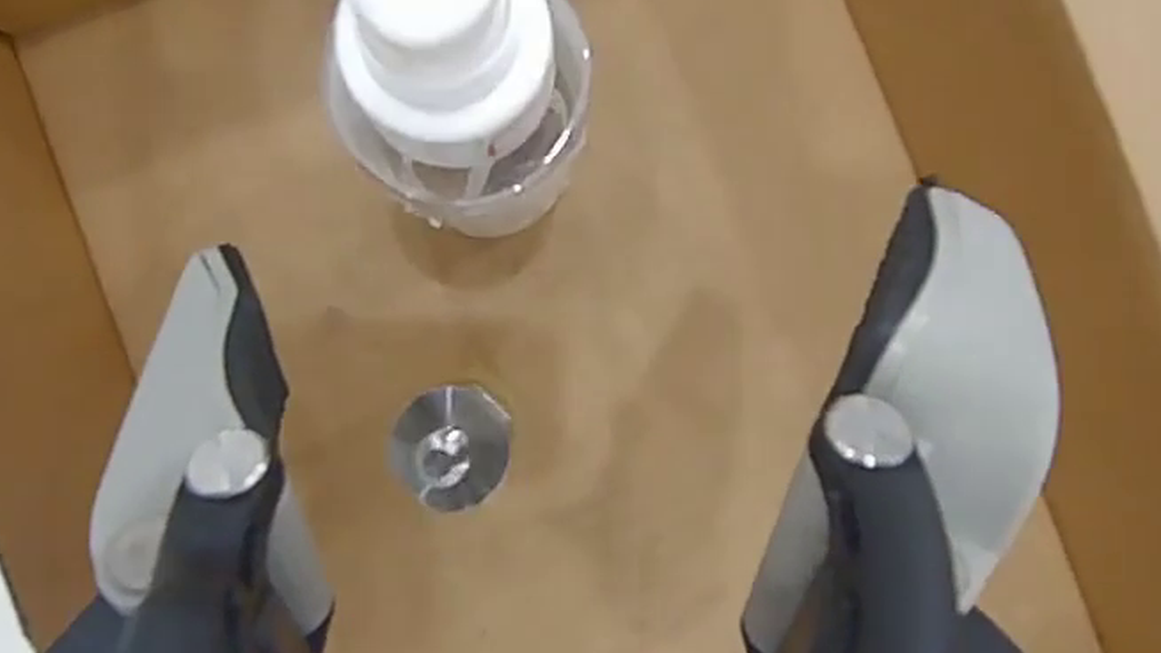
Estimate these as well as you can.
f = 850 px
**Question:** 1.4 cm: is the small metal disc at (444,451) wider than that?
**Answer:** Yep

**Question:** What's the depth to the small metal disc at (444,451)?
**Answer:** Roughly 21.0 cm

